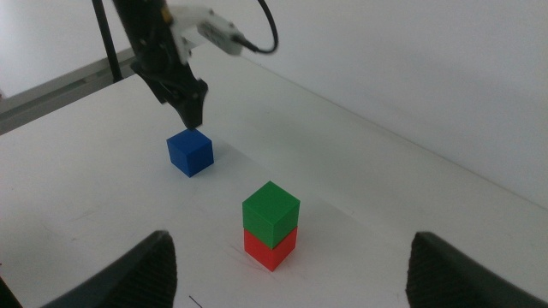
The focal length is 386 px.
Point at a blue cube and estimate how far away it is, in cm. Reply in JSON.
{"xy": [189, 152], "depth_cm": 58.5}
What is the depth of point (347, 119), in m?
0.76
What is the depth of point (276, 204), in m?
0.46
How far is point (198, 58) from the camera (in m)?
0.89
